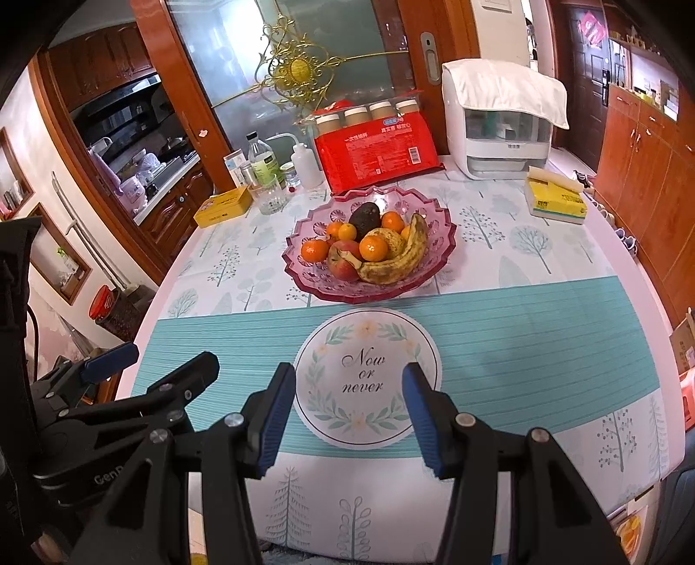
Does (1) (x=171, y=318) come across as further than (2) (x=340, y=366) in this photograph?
Yes

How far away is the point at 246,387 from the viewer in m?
0.364

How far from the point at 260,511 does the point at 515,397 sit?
1.161 ft

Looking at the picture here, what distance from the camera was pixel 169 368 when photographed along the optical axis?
0.419 meters

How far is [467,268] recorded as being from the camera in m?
0.401

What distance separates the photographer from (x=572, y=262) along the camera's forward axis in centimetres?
34.9

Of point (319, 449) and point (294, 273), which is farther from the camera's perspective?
point (294, 273)

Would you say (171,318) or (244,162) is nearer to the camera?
(171,318)

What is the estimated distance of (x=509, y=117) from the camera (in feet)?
1.313

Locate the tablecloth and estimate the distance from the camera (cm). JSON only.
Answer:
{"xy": [521, 347], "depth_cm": 30.0}

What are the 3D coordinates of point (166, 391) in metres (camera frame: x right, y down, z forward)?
(-0.083, 0.042, 0.095)

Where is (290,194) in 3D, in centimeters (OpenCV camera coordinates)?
(-16.1, -29.3, 69.1)

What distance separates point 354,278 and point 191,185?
1.739m

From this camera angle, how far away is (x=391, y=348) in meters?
0.352

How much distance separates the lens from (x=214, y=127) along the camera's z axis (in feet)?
2.061

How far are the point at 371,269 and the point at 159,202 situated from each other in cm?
156.2

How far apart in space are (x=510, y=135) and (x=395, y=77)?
0.351 meters

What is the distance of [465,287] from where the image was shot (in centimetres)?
37.9
